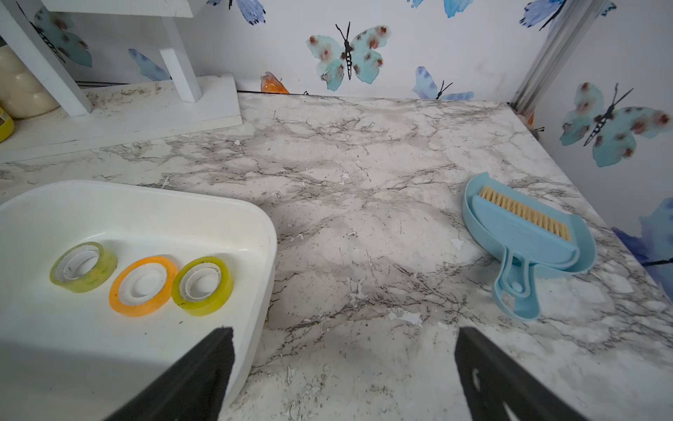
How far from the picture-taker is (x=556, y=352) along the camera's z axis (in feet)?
0.70

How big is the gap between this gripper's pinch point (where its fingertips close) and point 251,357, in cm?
10.2

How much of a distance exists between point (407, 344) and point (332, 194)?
0.584 ft

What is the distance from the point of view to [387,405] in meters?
0.19

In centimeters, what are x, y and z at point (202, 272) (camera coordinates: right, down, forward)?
(-13.2, 5.7, 22.8)

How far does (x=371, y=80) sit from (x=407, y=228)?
31.8 centimetres

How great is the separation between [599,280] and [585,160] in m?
0.24

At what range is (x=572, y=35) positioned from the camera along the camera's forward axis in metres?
0.40

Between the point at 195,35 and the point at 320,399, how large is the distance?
536mm

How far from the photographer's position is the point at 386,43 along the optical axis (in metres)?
0.43

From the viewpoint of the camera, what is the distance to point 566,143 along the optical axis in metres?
0.43

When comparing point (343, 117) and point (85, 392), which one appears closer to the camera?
point (85, 392)

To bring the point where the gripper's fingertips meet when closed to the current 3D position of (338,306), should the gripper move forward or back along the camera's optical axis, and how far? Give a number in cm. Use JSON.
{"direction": "forward", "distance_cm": 13.2}

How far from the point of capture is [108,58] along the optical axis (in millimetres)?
433

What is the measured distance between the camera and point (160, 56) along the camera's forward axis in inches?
17.00

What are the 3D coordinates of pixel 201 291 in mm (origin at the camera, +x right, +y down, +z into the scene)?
(-130, 73, 224)

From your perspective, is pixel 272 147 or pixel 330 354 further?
pixel 272 147

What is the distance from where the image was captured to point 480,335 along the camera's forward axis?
0.09m

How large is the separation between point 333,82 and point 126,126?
0.35m

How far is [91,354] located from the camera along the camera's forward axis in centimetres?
19.3

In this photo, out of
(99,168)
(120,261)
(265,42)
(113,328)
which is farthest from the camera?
(265,42)

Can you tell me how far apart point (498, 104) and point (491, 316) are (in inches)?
16.52

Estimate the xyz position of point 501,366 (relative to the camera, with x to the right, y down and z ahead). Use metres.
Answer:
(0.050, 0.045, 0.072)

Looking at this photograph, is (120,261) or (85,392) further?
(120,261)

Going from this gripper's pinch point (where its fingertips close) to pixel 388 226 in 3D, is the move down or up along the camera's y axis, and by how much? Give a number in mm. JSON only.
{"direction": "up", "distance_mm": 31}

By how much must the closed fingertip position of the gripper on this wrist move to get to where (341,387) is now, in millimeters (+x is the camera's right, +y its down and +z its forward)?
(2, 84, 96)

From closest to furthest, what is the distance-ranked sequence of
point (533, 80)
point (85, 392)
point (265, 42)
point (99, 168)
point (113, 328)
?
point (85, 392), point (113, 328), point (99, 168), point (265, 42), point (533, 80)
